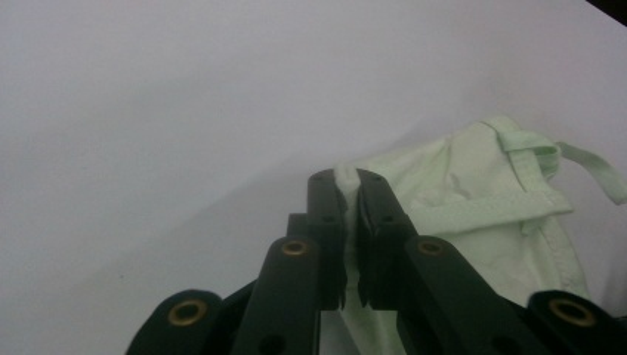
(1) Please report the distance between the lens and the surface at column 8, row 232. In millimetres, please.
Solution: 95 millimetres.
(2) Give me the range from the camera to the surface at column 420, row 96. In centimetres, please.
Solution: 18.0 centimetres.
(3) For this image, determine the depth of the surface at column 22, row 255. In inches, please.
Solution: 3.7 inches.
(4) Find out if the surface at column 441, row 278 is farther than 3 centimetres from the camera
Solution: Yes.
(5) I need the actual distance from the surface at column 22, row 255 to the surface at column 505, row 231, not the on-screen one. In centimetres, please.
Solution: 14.7 centimetres.
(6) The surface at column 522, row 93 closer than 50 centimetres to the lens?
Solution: Yes.
